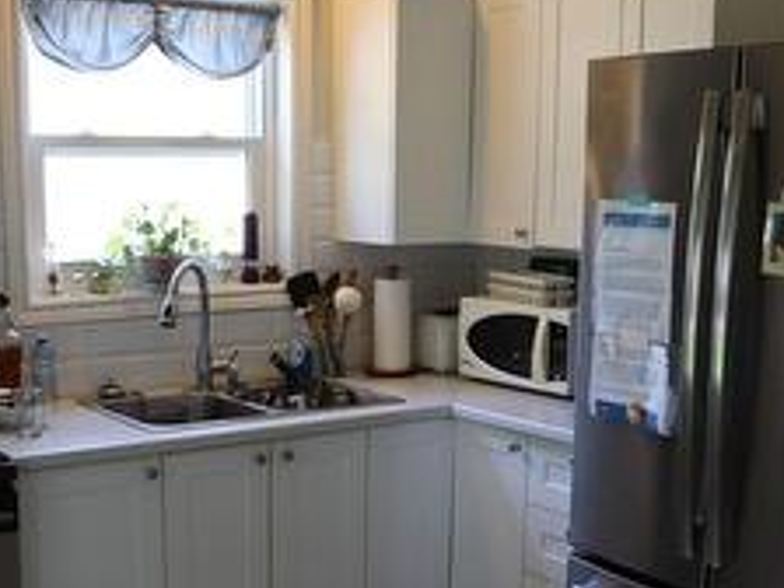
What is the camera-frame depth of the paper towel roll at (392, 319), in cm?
389.1
